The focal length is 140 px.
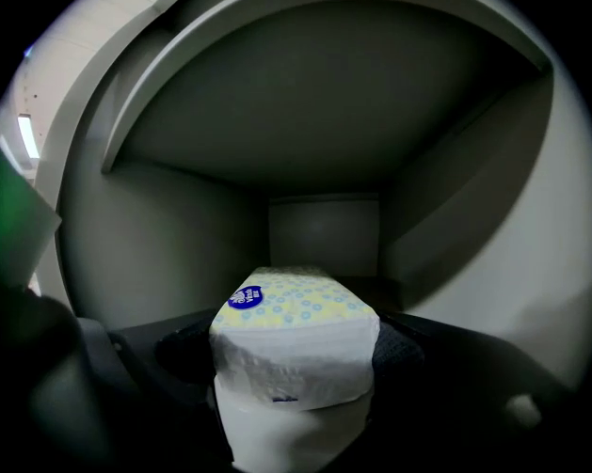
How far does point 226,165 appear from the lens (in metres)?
0.160

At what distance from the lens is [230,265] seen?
0.248m

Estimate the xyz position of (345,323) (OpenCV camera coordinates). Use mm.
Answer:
(24, 42, 61)

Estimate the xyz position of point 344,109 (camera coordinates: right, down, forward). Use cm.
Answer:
(3.2, -8.3, 7.2)

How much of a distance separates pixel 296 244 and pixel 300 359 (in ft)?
1.034

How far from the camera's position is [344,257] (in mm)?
333

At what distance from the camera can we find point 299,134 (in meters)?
0.105

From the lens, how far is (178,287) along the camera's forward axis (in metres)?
0.150

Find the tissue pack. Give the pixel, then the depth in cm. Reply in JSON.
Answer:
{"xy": [296, 316], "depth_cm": 6.5}

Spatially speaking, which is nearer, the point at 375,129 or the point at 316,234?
the point at 375,129

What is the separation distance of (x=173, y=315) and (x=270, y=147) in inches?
9.22

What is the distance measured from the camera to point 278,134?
105mm

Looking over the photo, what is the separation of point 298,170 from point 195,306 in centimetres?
25.0

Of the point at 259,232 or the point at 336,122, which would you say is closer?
the point at 336,122

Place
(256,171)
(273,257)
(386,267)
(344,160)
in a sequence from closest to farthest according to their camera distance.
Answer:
(344,160) < (256,171) < (386,267) < (273,257)

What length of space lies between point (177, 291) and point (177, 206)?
0.111 m

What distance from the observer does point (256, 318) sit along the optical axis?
64mm

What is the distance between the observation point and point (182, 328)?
0.151 ft
